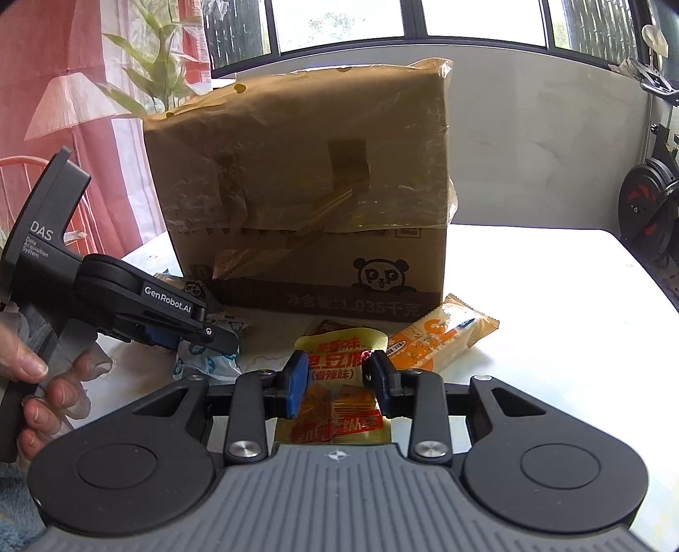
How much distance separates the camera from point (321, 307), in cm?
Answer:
Around 31 cm.
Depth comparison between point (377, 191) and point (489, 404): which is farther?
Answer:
Point (377, 191).
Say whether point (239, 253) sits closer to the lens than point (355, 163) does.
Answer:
No.
